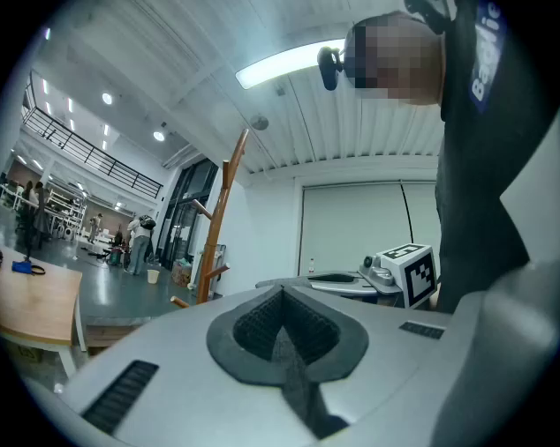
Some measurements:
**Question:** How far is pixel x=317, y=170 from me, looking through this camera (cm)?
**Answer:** 208 centimeters

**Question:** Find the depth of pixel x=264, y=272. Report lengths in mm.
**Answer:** 2028 millimeters

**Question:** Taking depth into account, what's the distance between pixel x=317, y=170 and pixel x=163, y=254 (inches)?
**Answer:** 202 inches

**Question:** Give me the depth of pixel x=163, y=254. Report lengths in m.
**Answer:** 3.59 meters

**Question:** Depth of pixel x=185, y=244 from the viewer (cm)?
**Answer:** 332 centimeters

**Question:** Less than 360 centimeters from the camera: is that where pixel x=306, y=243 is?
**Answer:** yes

